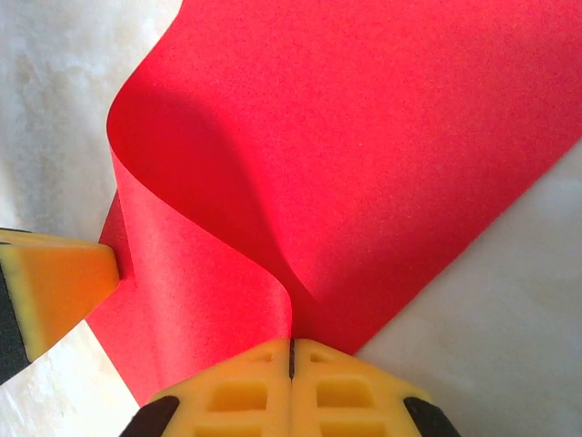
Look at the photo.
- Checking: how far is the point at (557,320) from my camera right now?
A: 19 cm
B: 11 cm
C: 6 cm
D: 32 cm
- C: 6 cm
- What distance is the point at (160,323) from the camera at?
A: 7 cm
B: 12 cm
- B: 12 cm
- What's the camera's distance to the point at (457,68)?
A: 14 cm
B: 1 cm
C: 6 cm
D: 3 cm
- C: 6 cm
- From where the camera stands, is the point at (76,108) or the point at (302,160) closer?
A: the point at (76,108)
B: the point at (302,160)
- B: the point at (302,160)
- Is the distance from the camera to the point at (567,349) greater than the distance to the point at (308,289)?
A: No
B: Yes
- A: No
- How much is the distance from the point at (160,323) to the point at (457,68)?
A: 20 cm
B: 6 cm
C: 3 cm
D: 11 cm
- D: 11 cm
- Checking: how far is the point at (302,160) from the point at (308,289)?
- 3 cm
